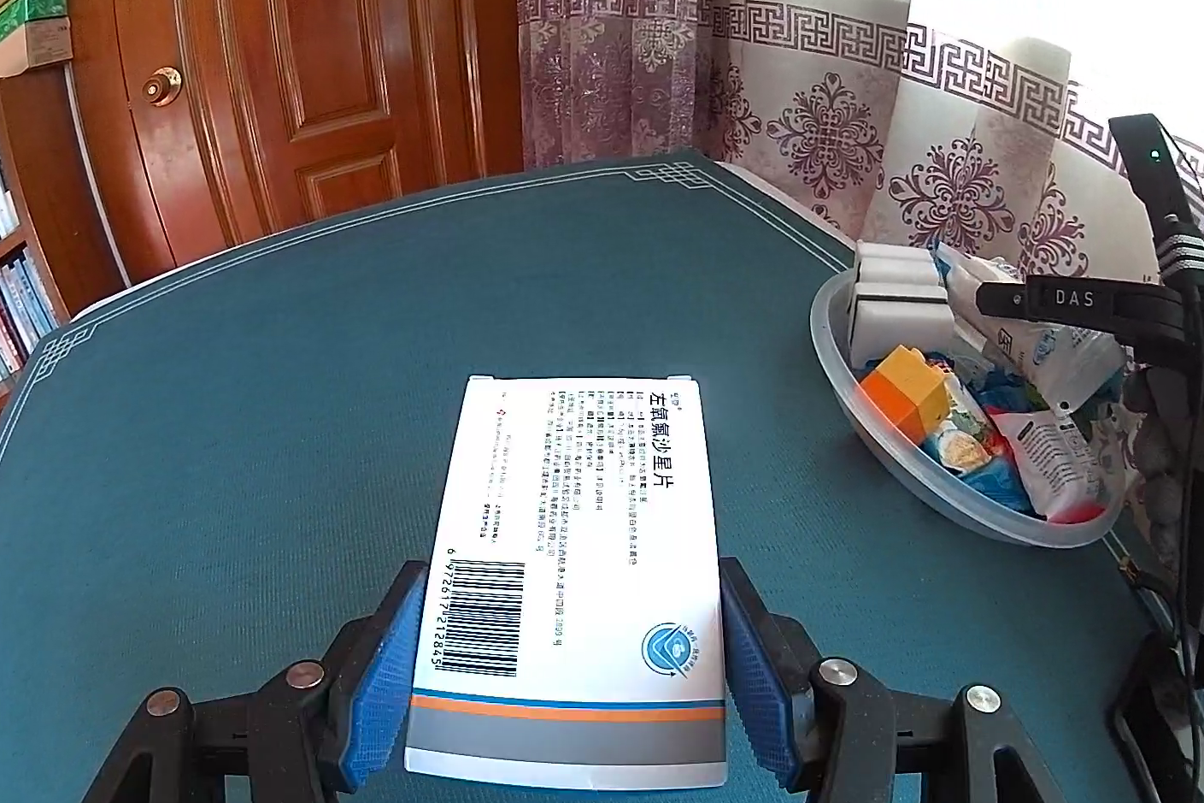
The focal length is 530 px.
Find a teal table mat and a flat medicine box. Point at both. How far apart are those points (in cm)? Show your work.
Teal table mat: at (230, 386), depth ≈ 27.5 cm
Flat medicine box: at (576, 574), depth ≈ 10.7 cm
Difference in the image plane ≈ 22.2 cm
Depth difference = 27.5 - 10.7 = 16.8 cm
Total distance = √(difference in the image plane² + depth difference²) = √(22.2² + 16.8²) = 27.8 cm
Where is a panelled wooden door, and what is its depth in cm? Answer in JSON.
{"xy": [298, 26], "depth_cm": 59.8}
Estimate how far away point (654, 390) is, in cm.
13.5
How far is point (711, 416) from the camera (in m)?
0.26
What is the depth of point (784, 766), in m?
0.06
